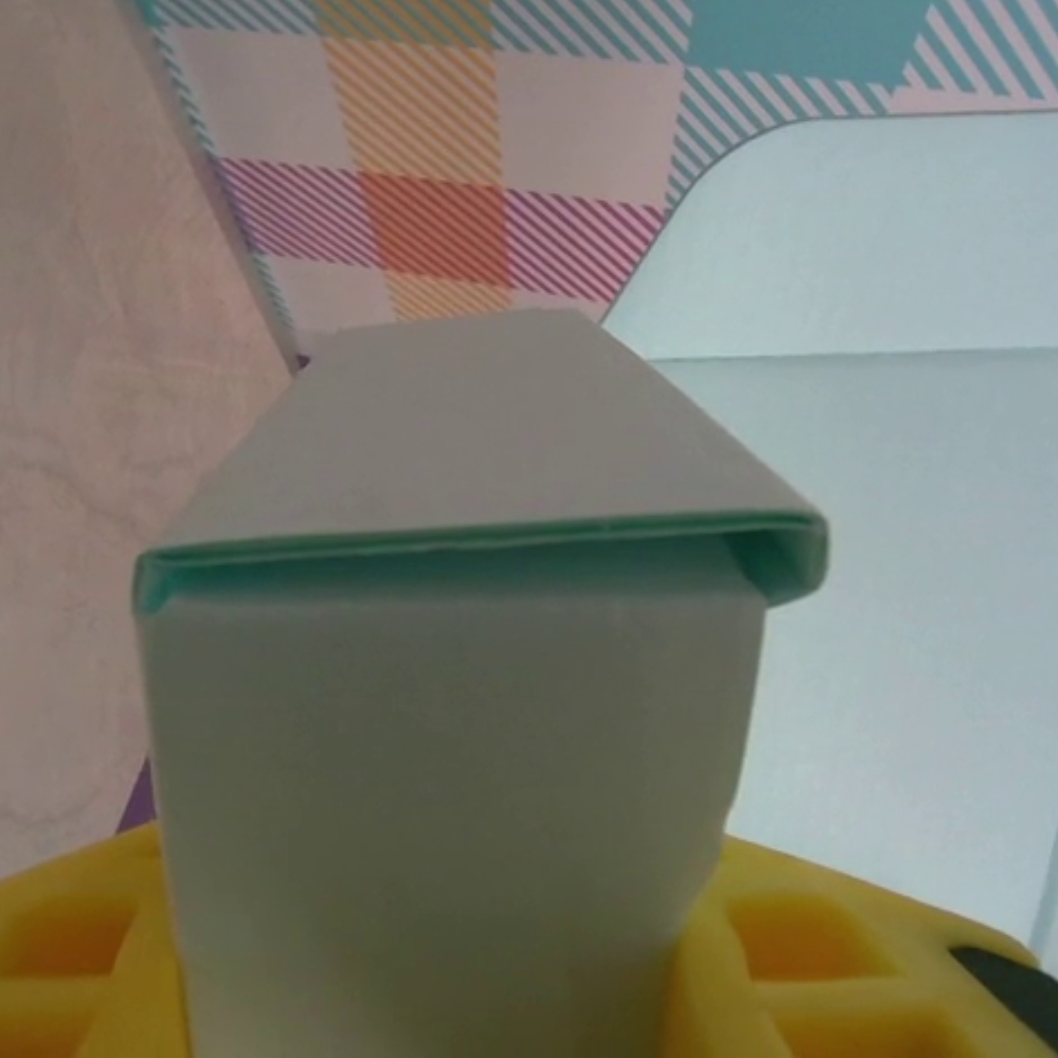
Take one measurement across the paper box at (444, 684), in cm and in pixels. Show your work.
Physical span: about 3.9 cm
Endpoints: (147, 684), (752, 684)
Apparent span = 752 - 147 = 605 px
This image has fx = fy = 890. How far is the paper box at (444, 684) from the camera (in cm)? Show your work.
Distance from the camera = focal length * physical span / apparent span = 890 * 3.9 / 605 = 5.7 cm
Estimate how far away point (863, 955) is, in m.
0.06
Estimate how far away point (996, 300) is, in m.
0.17
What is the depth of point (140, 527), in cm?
52.0
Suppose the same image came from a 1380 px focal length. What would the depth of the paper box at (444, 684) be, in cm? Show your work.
Distance from the camera = focal length * physical span / apparent span = 1380 * 3.9 / 605 = 8.9 cm
